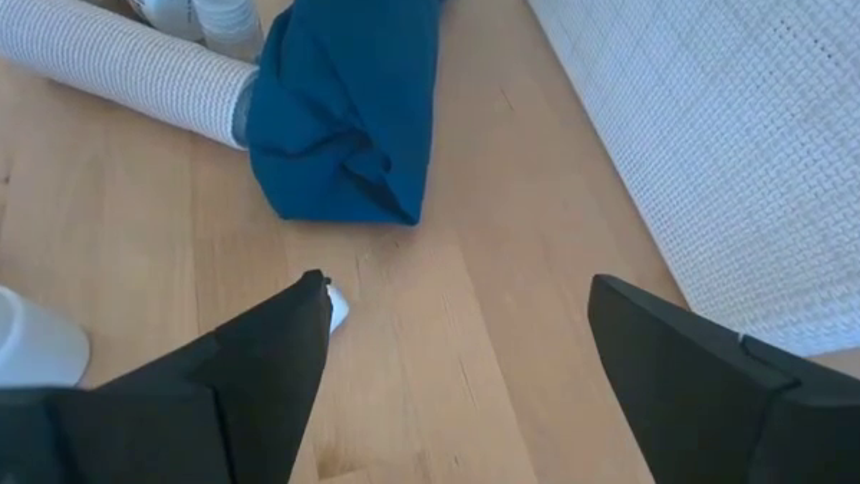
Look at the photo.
Of the left or right border of the picture, which does the white vial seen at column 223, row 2 sit nearer to? left
With the picture turned half a revolution, where would the gripper lie relative to the long roll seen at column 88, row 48, left or right? left
Suppose the long roll were carried across to the other side of the gripper. Would the gripper then be to the left of it, as the camera sees it? yes
Splitting the photo down the middle, which half would be wrong to throw away if the white vial is needed, right or left? left
